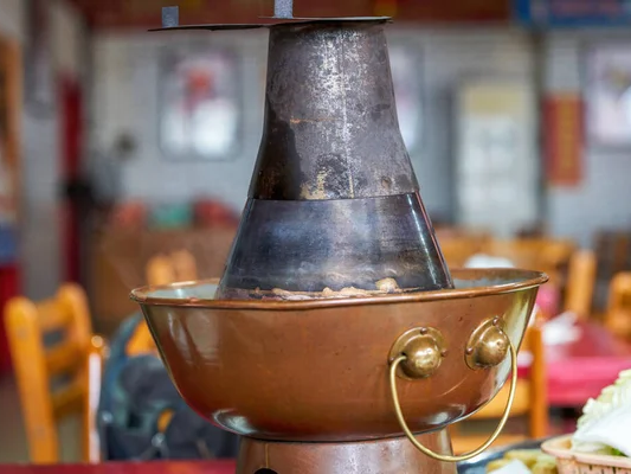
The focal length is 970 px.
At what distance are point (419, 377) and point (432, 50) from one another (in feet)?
35.2

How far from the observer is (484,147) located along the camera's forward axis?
10626 millimetres

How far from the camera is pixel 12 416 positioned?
5.44 meters

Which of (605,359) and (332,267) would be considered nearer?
(332,267)

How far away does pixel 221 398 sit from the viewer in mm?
847

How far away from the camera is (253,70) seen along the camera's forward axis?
11.1m

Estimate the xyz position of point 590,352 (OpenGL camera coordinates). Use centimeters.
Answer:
(73, -31, -259)

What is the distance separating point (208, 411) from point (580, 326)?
2453 millimetres

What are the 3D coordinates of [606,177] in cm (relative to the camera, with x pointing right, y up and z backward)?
(326, 67, -1086)

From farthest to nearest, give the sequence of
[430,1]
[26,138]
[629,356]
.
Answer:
1. [430,1]
2. [26,138]
3. [629,356]

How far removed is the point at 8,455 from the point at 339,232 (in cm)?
393

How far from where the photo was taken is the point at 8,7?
7.39 metres

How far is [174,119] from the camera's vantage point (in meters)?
11.2

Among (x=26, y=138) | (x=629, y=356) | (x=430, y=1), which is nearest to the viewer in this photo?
(x=629, y=356)

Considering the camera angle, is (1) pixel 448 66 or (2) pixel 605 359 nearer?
(2) pixel 605 359

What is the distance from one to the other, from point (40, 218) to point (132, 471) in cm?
753

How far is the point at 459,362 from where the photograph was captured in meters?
0.83

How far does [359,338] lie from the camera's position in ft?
2.58

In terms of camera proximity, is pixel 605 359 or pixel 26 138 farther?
pixel 26 138

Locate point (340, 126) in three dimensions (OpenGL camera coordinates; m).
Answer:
(0.02, 0.11, -0.94)

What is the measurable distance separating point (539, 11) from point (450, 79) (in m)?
3.22

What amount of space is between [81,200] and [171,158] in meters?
1.73

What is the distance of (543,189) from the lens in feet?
35.8
